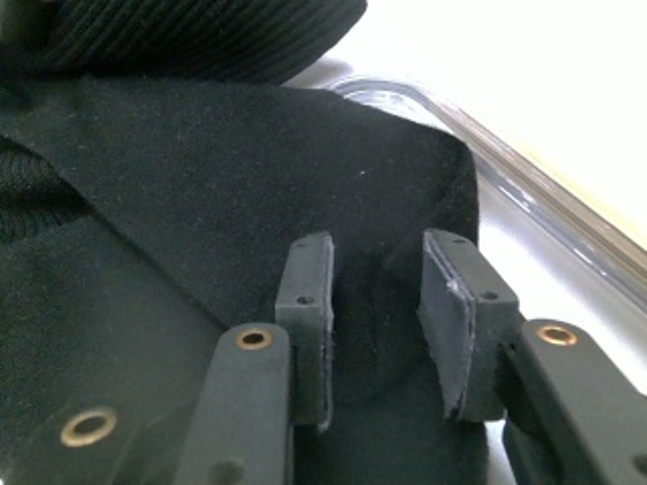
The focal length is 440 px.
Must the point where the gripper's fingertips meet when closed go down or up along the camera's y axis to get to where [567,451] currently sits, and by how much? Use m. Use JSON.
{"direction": "down", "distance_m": 0.017}

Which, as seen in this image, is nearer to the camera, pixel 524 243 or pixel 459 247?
pixel 459 247

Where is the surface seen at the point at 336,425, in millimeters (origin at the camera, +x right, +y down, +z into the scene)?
(3, 35, 84)

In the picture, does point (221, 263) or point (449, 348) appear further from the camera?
point (221, 263)

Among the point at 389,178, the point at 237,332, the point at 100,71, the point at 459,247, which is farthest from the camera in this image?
the point at 100,71

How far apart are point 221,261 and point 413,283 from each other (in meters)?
0.045

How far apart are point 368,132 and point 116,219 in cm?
7.4

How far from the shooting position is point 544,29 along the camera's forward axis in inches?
6.12

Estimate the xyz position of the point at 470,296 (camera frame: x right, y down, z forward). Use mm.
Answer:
(24, 9, 72)

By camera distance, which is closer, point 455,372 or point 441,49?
point 455,372

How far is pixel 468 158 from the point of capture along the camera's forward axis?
0.132 meters

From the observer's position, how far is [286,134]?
13.4 centimetres

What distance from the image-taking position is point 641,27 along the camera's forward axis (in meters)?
0.148

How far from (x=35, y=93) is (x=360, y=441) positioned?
0.153 meters

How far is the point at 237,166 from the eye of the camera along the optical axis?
5.01 inches

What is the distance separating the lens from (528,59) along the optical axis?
0.491 feet

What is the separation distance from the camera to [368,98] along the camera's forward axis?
15.5 cm

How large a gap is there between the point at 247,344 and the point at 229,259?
0.041 metres

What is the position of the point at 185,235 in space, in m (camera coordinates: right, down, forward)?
(-0.034, -0.002, 0.110)

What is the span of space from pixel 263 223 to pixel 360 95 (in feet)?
0.227

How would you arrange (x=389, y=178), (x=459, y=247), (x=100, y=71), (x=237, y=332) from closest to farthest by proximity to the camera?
(x=237, y=332), (x=459, y=247), (x=389, y=178), (x=100, y=71)

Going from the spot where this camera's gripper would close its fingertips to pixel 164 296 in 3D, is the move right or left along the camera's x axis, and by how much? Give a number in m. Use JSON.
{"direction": "left", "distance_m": 0.050}

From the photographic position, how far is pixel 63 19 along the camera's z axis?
0.437 feet

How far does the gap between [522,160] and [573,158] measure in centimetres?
1.4

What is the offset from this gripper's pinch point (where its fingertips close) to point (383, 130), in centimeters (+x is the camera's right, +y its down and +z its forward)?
(0.5, -4.2, 1.8)

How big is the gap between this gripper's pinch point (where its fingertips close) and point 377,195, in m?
0.021

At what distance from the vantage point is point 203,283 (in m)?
0.101
